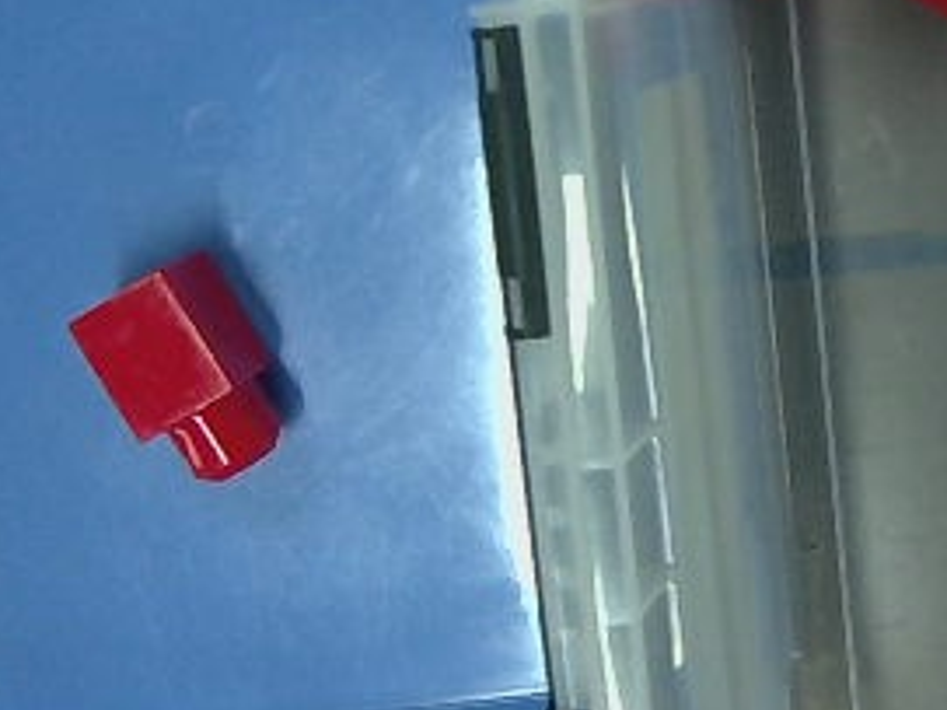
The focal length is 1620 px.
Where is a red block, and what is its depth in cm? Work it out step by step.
Pixel: (176, 351)
Edges: (136, 286), (247, 468)
Apparent size = sqrt((247 - 136)^2 + (468 - 286)^2) = 213 px
Real size: about 5.7 cm
Depth = focal length * real size / apparent size = 1620 * 5.7 / 213 = 43.4 cm
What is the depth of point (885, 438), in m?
0.44
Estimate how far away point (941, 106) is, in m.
0.43
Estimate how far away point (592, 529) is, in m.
0.28
